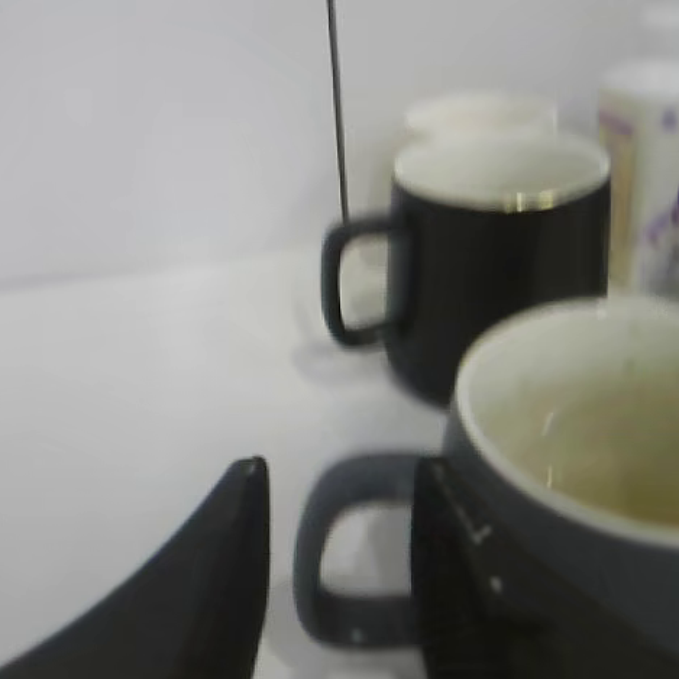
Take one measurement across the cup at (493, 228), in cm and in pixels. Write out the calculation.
Actual size ≈ 12.3 cm
Opposite edges: (336, 338), (603, 152)
Apparent size = √((603 − 336)² + (338 − 152)²) = 325 px
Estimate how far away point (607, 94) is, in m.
0.341
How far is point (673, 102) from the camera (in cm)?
31.3
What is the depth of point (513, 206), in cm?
24.1
